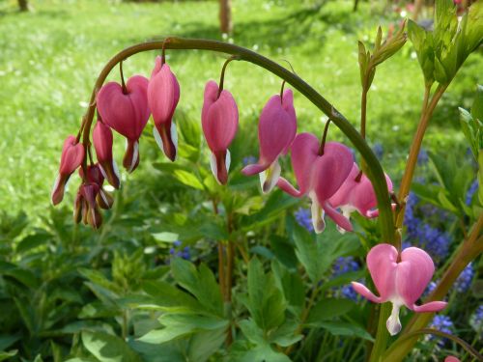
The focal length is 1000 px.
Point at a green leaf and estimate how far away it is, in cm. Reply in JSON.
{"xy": [183, 326], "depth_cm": 35.2}
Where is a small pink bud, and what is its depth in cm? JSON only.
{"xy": [219, 127], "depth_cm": 27.1}
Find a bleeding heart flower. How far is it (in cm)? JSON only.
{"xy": [273, 138], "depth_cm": 27.7}
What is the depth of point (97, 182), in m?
0.294
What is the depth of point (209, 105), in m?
0.272
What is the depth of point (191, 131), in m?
0.422
